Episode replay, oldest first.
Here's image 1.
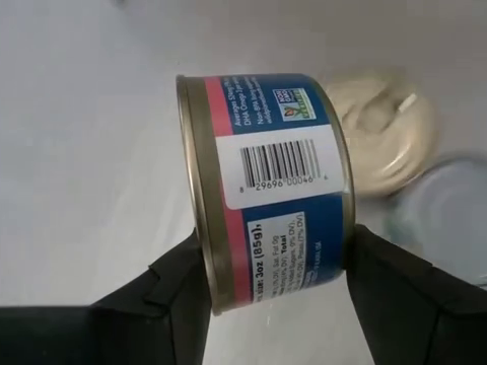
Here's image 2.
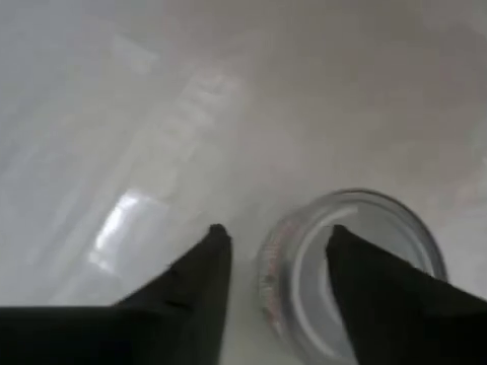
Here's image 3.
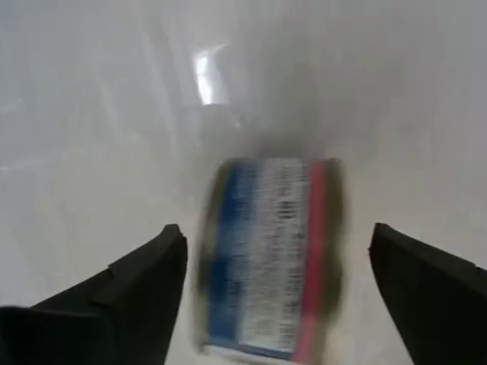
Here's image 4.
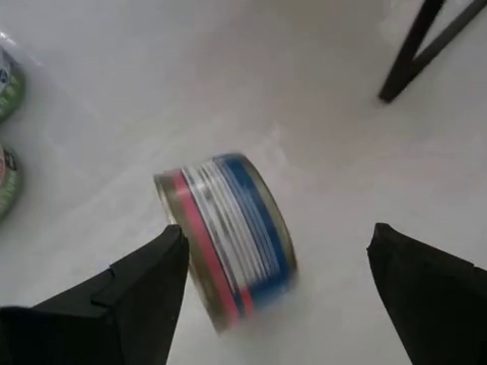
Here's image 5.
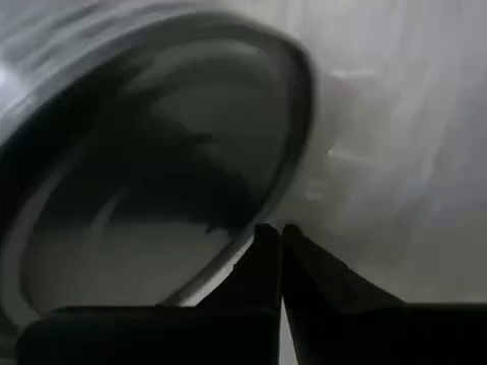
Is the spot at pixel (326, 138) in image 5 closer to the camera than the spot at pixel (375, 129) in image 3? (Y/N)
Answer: Y
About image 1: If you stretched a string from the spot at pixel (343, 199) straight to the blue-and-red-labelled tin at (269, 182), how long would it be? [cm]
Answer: 2.0 centimetres
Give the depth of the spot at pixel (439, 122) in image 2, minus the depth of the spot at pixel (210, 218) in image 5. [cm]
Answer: 9.6 centimetres
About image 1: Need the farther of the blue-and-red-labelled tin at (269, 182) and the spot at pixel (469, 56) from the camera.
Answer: The spot at pixel (469, 56)
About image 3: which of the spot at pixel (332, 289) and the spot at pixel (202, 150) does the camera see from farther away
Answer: The spot at pixel (202, 150)
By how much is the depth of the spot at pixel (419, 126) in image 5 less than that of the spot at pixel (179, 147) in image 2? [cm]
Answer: 8.9 centimetres
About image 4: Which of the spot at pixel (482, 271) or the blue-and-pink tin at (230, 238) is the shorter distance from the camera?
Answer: The spot at pixel (482, 271)
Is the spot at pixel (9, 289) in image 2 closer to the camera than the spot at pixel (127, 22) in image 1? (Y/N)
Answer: Y
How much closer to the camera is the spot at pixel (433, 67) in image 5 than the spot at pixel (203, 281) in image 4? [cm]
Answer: 4.7 centimetres
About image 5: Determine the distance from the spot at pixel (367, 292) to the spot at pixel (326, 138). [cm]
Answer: 5.2 centimetres
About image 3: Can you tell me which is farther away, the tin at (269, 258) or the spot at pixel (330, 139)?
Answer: The spot at pixel (330, 139)
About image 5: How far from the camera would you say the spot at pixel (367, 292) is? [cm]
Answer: 6.2 centimetres
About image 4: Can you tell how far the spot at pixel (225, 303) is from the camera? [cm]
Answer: 13.2 centimetres
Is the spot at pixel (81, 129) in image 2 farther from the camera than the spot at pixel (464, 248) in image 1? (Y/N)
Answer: N
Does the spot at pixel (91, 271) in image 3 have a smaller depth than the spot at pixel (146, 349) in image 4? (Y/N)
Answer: N
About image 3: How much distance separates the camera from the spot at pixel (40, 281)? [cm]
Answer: 19.8 centimetres
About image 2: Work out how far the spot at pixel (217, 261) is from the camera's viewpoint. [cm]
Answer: 7.8 centimetres
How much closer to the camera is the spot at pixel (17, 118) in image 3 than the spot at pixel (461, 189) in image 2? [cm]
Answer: 4.1 centimetres
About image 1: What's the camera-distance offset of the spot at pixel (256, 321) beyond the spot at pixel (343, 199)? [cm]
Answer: 15.2 centimetres
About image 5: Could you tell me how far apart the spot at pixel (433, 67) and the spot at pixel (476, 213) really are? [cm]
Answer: 4.0 centimetres
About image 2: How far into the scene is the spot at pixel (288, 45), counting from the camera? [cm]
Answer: 20.8 centimetres
